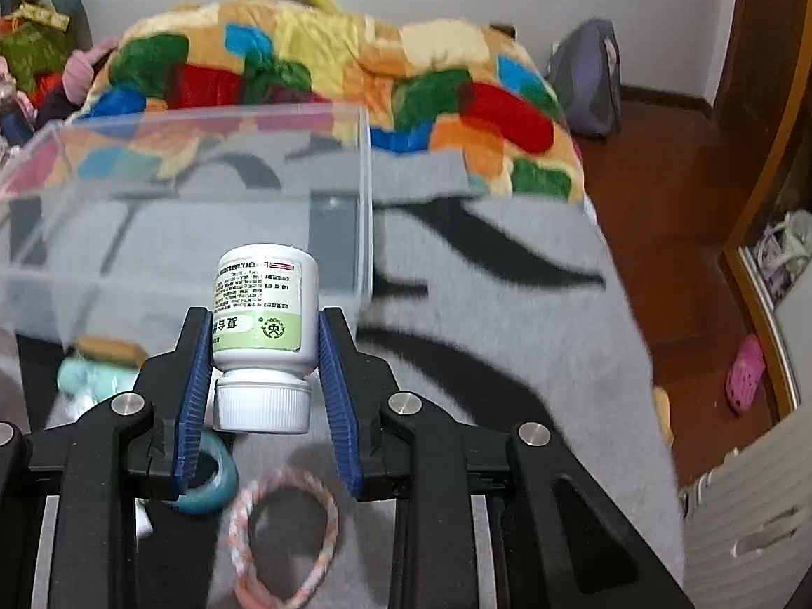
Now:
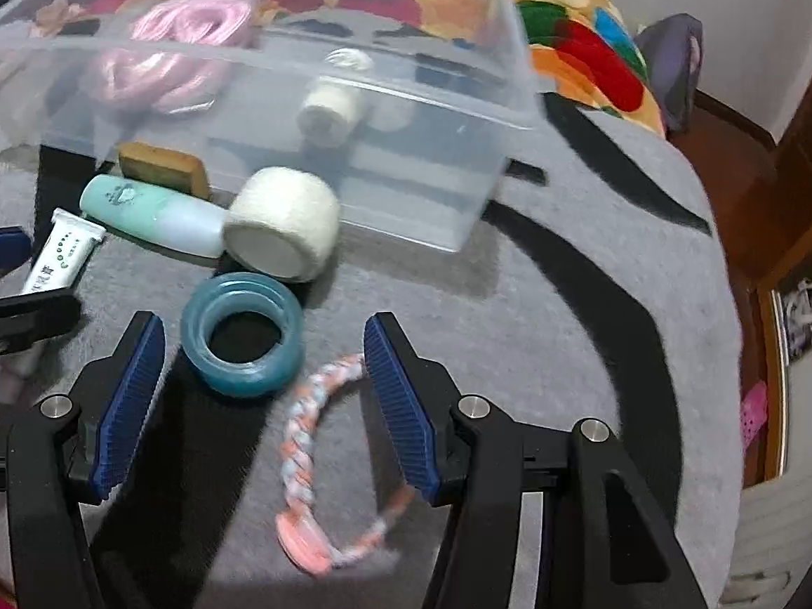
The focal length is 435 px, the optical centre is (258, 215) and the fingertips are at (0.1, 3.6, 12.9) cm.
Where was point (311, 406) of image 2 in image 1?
[243, 512]
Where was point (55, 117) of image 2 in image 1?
[20, 305]
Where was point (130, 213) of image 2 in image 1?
[95, 390]
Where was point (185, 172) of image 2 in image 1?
[128, 353]
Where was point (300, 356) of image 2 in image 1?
[232, 480]
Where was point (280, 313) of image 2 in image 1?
[215, 451]
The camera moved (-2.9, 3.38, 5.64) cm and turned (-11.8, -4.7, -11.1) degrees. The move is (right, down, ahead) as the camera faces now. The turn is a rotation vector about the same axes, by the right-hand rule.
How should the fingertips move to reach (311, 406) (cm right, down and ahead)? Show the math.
Same point in image 1: (243, 512)
Lens distortion: too large to triangulate
Depth by eye ~ 11.7 cm
Right of the camera ~ 1.5 cm
Down from the camera ~ 5.5 cm
Offset = (right, down, depth) - fingertips = (1.5, 5.5, 11.7) - (0.1, 3.6, 12.9) = (1.4, 1.9, -1.2) cm
Between the fingers? maybe
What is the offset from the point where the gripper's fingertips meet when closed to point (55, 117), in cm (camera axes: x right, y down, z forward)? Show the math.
Same point in image 1: (20, 305)
Lens distortion: too large to triangulate
Depth by eye ~ 19.7 cm
Right of the camera ~ -10.2 cm
Down from the camera ~ -4.9 cm
Offset = (right, down, depth) - fingertips = (-10.2, -4.9, 19.7) - (0.1, 3.6, 12.9) = (-10.3, -8.5, 6.8) cm
Between the fingers? no
